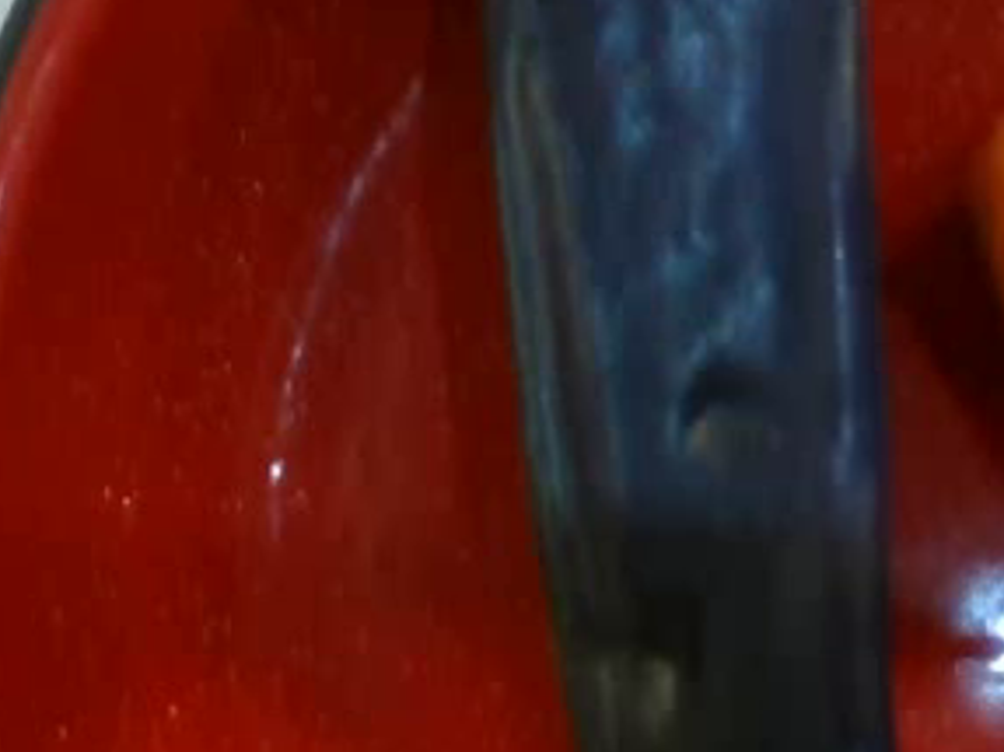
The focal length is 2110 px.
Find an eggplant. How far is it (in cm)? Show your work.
Pixel: (680, 103)
Endpoints: (534, 489), (886, 462)
Size in pixels = √((886 - 534)² + (489 - 462)²) = 353 px
Physical size ≈ 3.4 cm
Depth = focal length × physical size / size in pixels = 2110 × 3.4 / 353 = 20.3 cm
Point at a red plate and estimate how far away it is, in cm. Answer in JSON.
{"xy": [229, 631], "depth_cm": 23.7}
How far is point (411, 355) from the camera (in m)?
0.241
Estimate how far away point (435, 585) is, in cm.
23.9
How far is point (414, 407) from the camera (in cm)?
24.1
